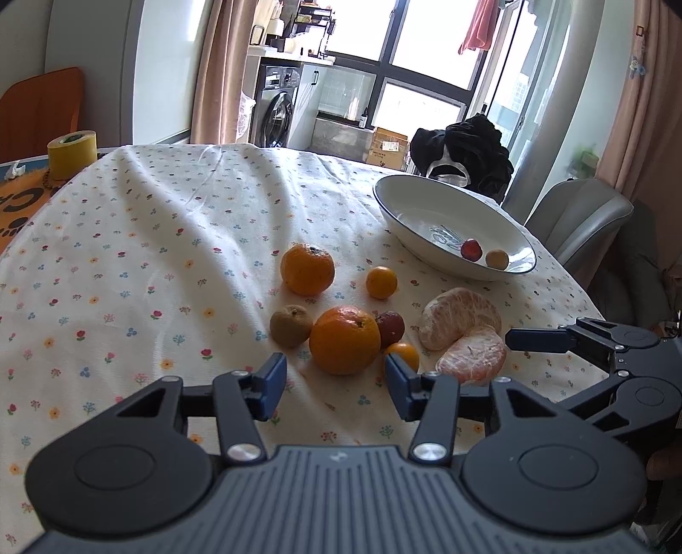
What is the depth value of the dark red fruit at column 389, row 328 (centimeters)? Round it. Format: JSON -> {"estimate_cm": 20}
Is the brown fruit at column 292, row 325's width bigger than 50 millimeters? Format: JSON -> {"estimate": false}
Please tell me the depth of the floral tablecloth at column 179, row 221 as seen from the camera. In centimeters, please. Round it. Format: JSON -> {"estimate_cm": 25}
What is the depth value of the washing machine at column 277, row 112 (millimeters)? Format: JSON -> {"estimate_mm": 1659}
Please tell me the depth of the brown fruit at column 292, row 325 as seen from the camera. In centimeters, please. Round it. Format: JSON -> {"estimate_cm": 18}
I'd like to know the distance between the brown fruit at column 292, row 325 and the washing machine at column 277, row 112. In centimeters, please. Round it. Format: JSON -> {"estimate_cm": 183}
